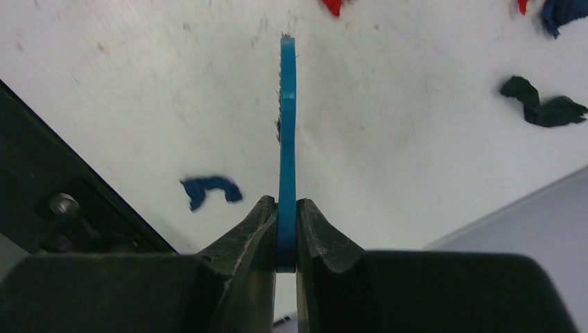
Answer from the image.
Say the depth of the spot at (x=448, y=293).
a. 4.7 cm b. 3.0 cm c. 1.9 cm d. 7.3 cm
b. 3.0 cm

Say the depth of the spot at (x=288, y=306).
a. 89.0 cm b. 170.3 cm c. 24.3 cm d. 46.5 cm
d. 46.5 cm

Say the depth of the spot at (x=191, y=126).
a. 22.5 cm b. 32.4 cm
b. 32.4 cm

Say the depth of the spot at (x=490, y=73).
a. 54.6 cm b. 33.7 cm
b. 33.7 cm

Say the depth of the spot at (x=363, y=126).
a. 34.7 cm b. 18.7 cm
a. 34.7 cm

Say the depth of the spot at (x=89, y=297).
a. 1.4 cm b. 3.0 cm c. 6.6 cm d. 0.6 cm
b. 3.0 cm

